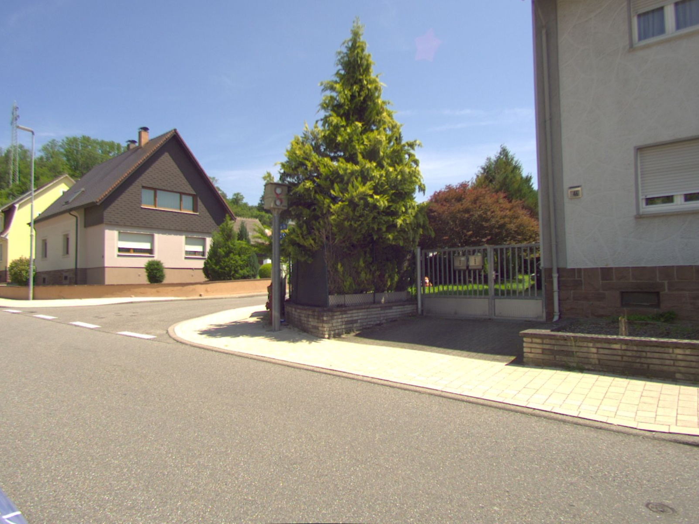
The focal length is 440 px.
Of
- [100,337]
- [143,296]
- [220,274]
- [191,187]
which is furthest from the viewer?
[191,187]

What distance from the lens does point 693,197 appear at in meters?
8.22

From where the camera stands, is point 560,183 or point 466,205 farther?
point 466,205

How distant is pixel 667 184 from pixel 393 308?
570cm

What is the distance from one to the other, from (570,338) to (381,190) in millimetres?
4357

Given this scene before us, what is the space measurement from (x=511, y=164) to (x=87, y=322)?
20.6 metres

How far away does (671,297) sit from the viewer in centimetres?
807

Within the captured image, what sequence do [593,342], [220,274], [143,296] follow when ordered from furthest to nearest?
[220,274] → [143,296] → [593,342]

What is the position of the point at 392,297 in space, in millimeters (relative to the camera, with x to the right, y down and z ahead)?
(1039, 837, 10660)

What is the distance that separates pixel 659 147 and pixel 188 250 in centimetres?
2567

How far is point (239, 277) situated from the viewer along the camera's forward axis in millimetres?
26330

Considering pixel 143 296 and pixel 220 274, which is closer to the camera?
pixel 143 296

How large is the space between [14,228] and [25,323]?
3098cm

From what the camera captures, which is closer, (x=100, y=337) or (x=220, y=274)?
(x=100, y=337)

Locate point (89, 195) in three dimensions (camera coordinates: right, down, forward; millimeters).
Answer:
(-16247, -4055, 26212)

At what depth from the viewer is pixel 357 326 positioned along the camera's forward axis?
9.24 metres

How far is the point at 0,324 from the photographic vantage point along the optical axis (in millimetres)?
12067

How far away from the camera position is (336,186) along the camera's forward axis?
31.5 ft

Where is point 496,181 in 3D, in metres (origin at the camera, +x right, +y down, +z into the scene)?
(7.57, -4.06, 23.17)

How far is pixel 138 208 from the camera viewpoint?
2516 cm

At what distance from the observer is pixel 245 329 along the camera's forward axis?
10.3 metres

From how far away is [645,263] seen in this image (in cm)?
834

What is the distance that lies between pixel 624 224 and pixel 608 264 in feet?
2.55
